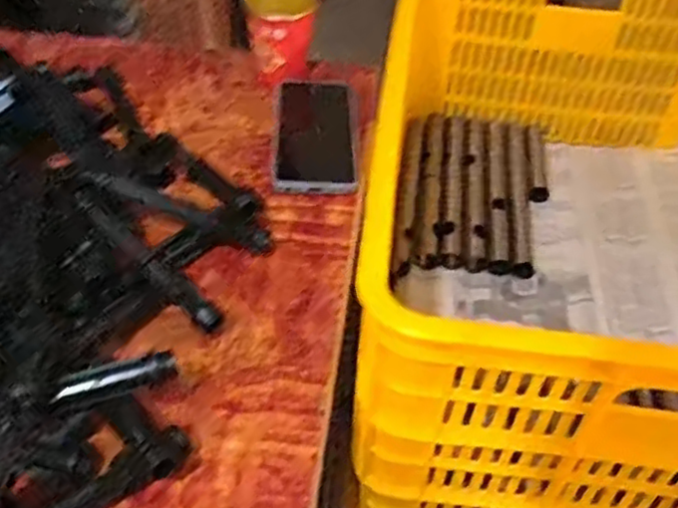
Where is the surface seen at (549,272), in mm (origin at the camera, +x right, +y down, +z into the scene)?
(232, 20, 785)

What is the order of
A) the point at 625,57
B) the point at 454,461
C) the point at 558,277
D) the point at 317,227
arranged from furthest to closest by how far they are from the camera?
the point at 625,57 > the point at 558,277 > the point at 317,227 > the point at 454,461

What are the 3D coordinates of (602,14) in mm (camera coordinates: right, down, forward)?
(319, -290, 861)

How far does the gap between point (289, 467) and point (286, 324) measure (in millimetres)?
117

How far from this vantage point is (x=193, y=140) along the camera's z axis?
67.7 cm

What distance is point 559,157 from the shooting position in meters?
0.935

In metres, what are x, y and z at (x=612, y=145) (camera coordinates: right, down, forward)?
(0.375, -0.148, 0.977)

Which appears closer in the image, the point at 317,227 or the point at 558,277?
the point at 317,227

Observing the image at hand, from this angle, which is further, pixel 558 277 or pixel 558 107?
pixel 558 107

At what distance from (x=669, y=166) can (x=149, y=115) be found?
2.128ft

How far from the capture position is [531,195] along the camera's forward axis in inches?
34.40

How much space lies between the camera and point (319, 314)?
0.538 meters

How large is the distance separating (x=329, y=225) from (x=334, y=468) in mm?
211

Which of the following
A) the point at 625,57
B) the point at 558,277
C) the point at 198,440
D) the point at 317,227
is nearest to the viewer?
the point at 198,440

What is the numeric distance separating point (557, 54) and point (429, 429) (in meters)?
0.588

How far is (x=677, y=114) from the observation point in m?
0.936

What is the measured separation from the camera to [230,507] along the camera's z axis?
42.5 cm

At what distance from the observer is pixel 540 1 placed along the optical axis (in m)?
0.861

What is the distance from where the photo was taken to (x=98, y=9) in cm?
170.5

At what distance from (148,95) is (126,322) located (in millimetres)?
326

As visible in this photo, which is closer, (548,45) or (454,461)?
(454,461)

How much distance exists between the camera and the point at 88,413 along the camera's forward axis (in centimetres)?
43.4
